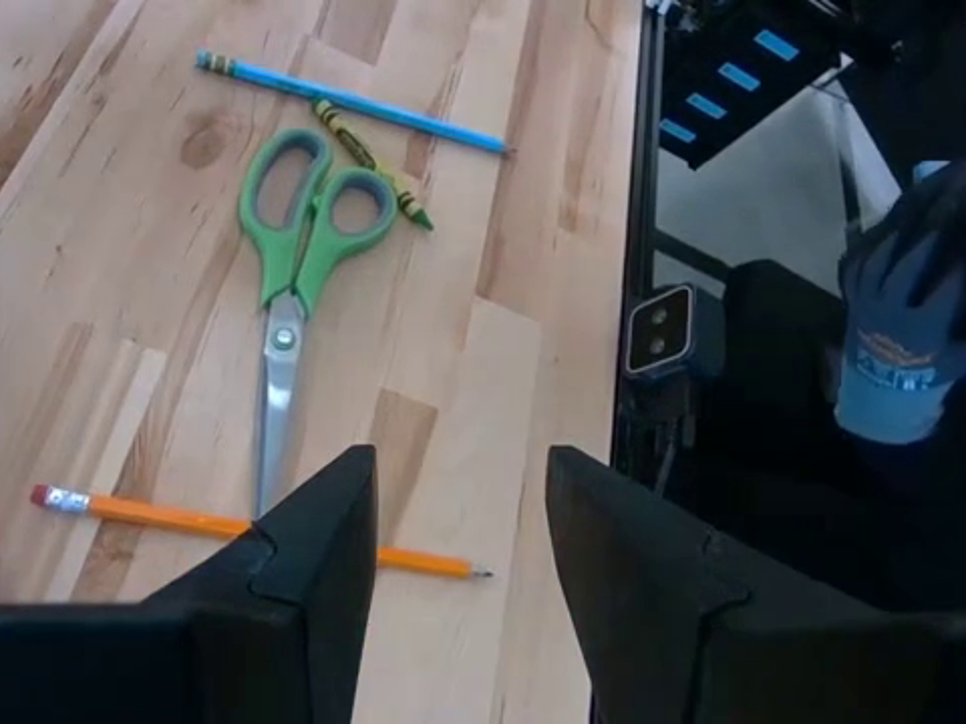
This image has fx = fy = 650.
If the hand sits mid-frame, which side of it, right or left, has more room to spare because of the scissors at column 300, row 262?
=> right
Sweeping your eyes across the image from left to right, which do you reach first, the scissors at column 300, row 262 or the orange pencil at column 113, row 509?
=> the orange pencil
A crop window starts centred on the image; to move it farther from the orange pencil at column 113, row 509, should it slide left or right?
=> right
